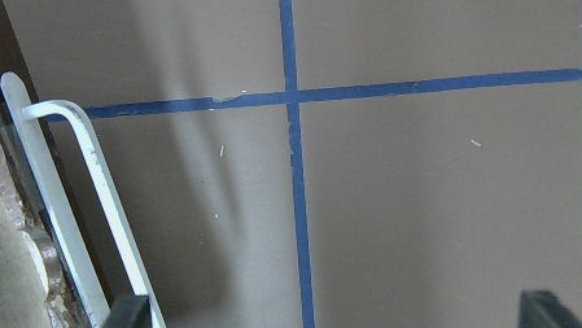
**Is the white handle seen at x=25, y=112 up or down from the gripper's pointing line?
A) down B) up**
B

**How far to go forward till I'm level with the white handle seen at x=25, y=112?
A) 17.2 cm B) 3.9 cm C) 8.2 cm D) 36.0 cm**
A

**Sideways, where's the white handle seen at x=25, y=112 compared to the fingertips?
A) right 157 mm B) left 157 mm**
B

